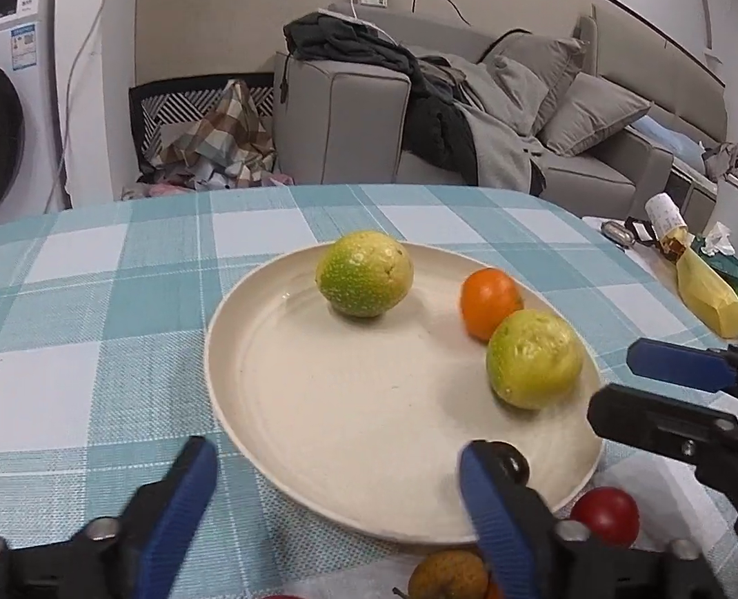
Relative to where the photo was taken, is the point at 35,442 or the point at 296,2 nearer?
the point at 35,442

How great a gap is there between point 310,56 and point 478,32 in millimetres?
939

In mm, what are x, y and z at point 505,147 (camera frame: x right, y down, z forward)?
(356, -396, 1008)

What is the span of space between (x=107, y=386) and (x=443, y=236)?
0.922ft

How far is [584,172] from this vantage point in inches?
46.60

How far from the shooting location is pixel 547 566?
61mm

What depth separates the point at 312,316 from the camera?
236mm

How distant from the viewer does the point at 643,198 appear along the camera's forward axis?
1329 mm

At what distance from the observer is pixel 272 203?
36.6 centimetres

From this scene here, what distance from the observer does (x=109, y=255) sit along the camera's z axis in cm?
26.8

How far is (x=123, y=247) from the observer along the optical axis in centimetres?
28.0

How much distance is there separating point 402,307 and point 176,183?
1.322 metres

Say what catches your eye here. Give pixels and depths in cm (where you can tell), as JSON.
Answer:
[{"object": "cream plate", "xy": [350, 424], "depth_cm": 18.0}, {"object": "dark plum", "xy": [508, 462]}]

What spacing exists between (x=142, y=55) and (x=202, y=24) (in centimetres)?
24.0

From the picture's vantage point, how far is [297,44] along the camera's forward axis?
907mm

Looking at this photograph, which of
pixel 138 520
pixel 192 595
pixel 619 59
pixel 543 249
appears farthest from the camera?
pixel 619 59

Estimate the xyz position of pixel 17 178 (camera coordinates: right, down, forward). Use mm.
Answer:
(-878, -333, 769)

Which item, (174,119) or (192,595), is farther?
(174,119)
